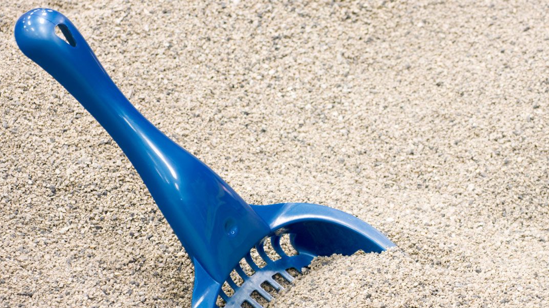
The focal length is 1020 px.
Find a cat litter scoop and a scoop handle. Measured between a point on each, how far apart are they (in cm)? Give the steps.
Cat litter scoop: pixel (199, 203), depth ~ 53.9 cm
Scoop handle: pixel (146, 148), depth ~ 53.3 cm
Difference across the image ~ 4.0 cm
Depth difference = 53.9 - 53.3 = 0.6 cm
Distance = sqrt(difference across the image**2 + depth difference**2) = sqrt(4.0**2 + 0.6**2) = 4.0 cm
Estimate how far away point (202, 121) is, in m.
0.655
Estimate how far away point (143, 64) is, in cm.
67.2
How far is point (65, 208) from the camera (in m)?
0.592
